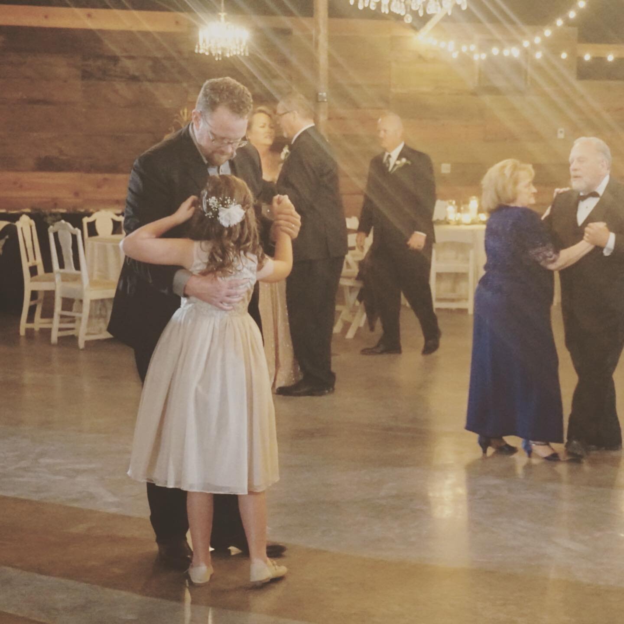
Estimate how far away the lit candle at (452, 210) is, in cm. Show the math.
Endpoints: (452, 200), (452, 223)
Physical span ≈ 23.0 cm
Span in pixels = 223 − 200 = 23 px
Focal length ≈ 1000 px
Depth = focal length × physical span ÷ span in pixels = 1000 × 23.0 ÷ 23 = 1000.0 cm
